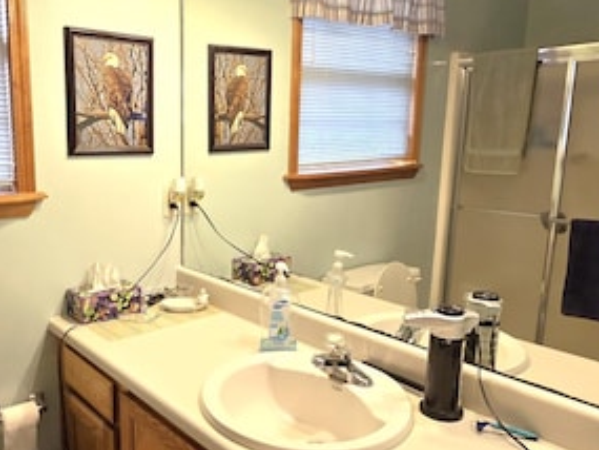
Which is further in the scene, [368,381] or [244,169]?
[244,169]

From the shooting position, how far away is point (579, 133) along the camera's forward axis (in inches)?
51.0

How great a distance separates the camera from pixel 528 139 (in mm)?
1369

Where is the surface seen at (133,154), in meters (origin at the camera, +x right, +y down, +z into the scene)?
(-0.60, -0.25, 1.91)

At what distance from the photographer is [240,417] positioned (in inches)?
54.6

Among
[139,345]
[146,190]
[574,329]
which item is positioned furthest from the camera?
[146,190]

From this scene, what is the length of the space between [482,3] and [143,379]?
1220 millimetres

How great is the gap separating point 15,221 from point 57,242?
0.16 metres

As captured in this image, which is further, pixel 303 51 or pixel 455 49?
pixel 303 51

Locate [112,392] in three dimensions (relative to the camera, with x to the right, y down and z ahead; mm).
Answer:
(-537, 477, 1507)

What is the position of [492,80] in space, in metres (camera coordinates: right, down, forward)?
(0.43, -0.33, 1.39)

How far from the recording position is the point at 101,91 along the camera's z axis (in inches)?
70.0

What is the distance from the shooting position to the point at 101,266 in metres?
1.87

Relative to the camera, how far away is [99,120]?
70.5 inches

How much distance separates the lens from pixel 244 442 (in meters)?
1.11

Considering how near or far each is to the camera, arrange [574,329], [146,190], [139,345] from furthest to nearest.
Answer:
[146,190]
[139,345]
[574,329]

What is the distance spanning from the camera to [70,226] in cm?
178

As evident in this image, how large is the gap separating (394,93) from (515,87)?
367 mm

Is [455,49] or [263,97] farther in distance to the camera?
[263,97]

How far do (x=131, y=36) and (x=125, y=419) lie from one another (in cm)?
124

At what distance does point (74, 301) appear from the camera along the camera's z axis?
5.82 feet

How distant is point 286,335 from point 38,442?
0.99 m

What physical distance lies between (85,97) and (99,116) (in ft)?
0.26
